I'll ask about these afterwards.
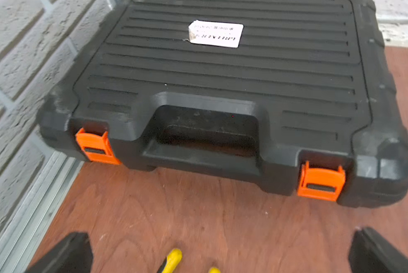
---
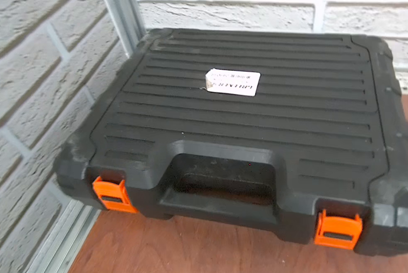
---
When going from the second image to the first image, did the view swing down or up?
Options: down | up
down
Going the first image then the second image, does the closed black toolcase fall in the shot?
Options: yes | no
yes
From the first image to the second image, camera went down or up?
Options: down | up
up
